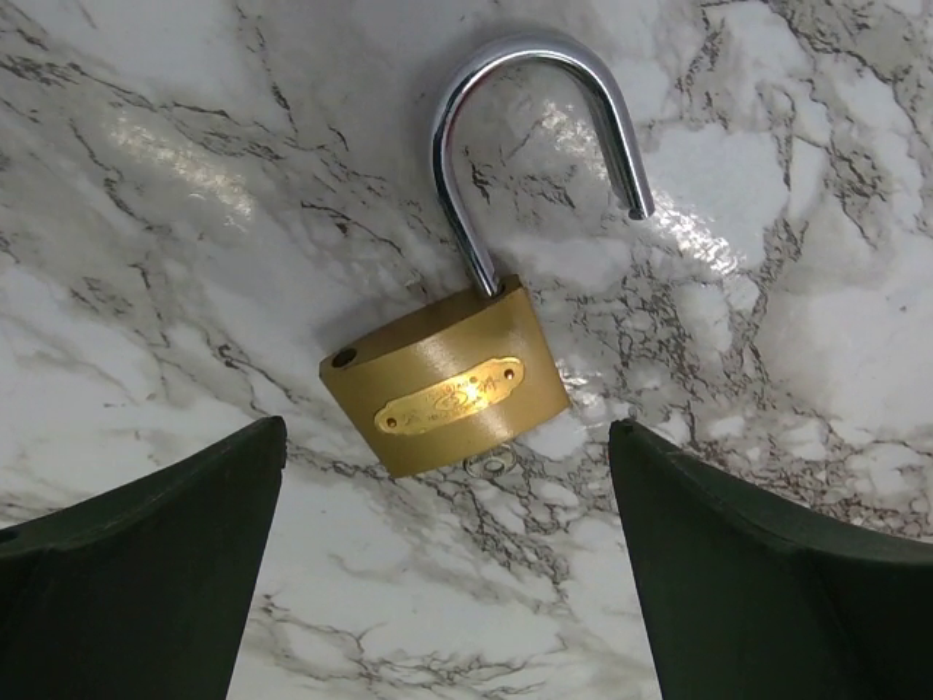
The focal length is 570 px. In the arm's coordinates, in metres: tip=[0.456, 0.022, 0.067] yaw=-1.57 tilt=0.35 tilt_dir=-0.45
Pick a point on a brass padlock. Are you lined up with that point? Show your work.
Brass padlock: at (452, 379)
Spot straight below the gripper: (436, 377)
Gap right in the image ≈ 0.005 m
Gap up in the image ≈ -0.001 m
Image right, in the arm's axes = (cos(yaw), sin(yaw)) = (cos(-1.57), sin(-1.57)) = (0.001, -1.000)
Image up, in the arm's axes = (-sin(yaw), cos(yaw)) = (1.000, 0.001)
Move = gap right × image right + gap up × image up = 0.005 × (0.001, -1.000) + (-0.001) × (1.000, 0.001) = (-0.001, -0.005) m
Target = tip + move = (0.456, 0.022) + (-0.001, -0.005) = (0.455, 0.017) m
Distance to move = √((-0.001)² + (-0.005)²) = 0.005 m
Lined up (within 0.02 m)? 0.005 < 0.02, so yes
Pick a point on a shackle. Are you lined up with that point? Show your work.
Shackle: at (551, 50)
Spot straight below the gripper: (436, 377)
Gap right in the image ≈ 0.033 m
Gap up in the image ≈ 0.085 m
Image right, in the arm's axes = (cos(yaw), sin(yaw)) = (cos(-1.57), sin(-1.57)) = (0.001, -1.000)
Image up, in the arm's axes = (-sin(yaw), cos(yaw)) = (1.000, 0.001)
Move = gap right × image right + gap up × image up = 0.033 × (0.001, -1.000) + 0.085 × (1.000, 0.001) = (0.085, -0.033) m
Target = tip + move = (0.456, 0.022) + (0.085, -0.033) = (0.541, -0.011) m
Distance to move = √(0.085² + (-0.033)²) = 0.091 m
Lined up (within 0.02 m)? 0.091 ≥ 0.02, so no
